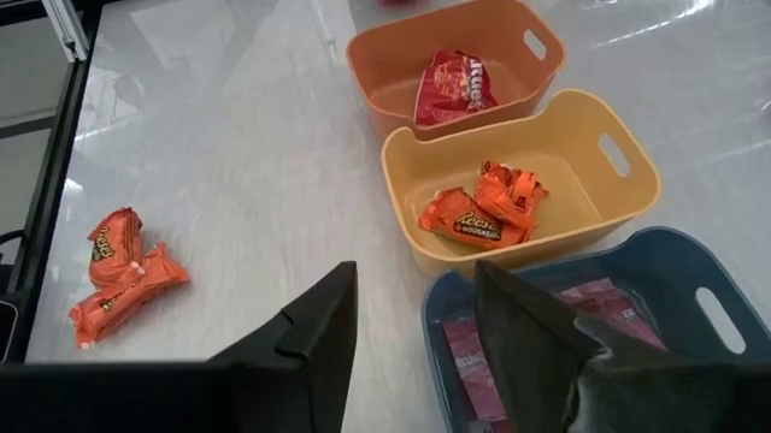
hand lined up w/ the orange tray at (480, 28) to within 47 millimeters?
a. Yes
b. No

b. No

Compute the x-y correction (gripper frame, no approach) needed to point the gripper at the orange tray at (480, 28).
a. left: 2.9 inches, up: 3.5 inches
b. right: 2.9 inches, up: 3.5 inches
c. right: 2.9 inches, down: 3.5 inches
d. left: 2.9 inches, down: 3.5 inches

b. right: 2.9 inches, up: 3.5 inches

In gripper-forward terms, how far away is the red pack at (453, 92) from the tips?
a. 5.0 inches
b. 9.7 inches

b. 9.7 inches

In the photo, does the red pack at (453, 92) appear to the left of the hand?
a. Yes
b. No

b. No

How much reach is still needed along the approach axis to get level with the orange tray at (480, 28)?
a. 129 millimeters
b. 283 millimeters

b. 283 millimeters

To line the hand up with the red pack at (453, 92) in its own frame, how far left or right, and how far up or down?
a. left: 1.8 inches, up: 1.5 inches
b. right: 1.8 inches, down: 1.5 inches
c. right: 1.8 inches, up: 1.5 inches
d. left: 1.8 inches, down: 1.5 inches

c. right: 1.8 inches, up: 1.5 inches

